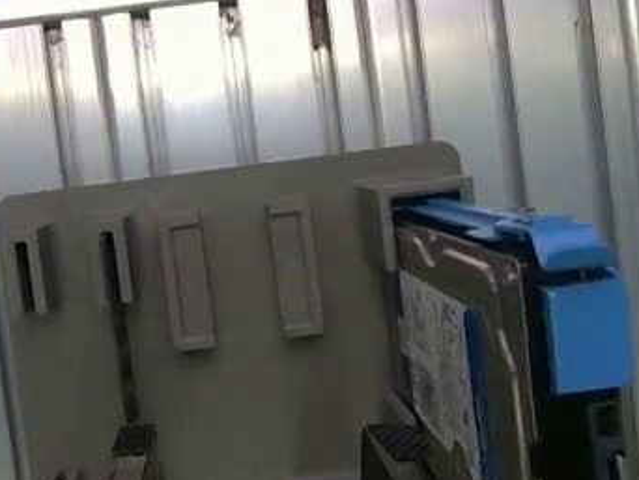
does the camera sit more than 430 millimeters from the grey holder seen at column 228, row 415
no
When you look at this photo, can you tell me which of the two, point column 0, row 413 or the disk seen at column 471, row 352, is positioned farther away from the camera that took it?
point column 0, row 413
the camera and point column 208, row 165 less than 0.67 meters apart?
yes
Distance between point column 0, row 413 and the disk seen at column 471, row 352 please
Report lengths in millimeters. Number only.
217
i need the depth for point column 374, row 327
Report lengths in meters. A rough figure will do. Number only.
0.34
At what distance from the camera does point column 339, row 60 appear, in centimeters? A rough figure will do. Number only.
33
